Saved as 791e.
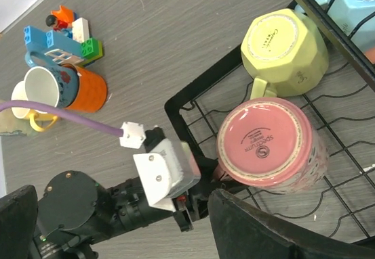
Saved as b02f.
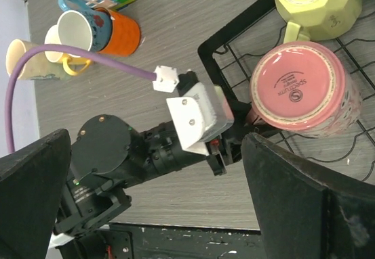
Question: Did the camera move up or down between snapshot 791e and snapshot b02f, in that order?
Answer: down

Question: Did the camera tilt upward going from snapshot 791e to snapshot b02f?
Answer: no

